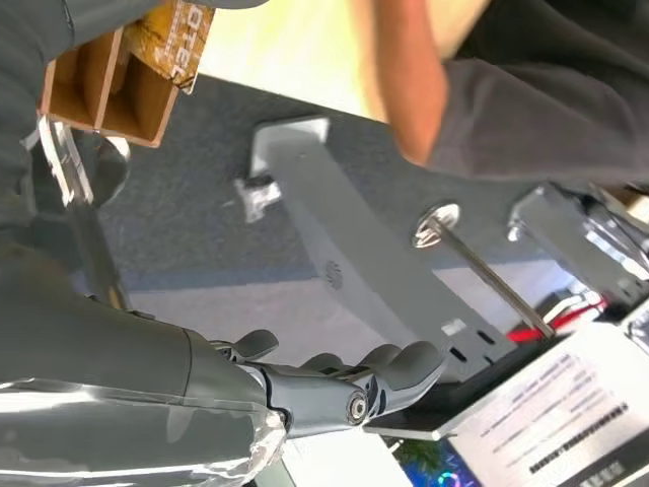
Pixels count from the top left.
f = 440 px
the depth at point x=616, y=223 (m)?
1.50 metres
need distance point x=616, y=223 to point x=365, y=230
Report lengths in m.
0.93 metres
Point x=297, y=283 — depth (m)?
2.03 metres
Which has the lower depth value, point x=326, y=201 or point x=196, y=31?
Point x=196, y=31
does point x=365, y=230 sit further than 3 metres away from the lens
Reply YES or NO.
NO
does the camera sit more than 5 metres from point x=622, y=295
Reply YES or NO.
NO
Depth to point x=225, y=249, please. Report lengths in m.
1.61 metres
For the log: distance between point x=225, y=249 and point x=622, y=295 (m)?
2.22 metres
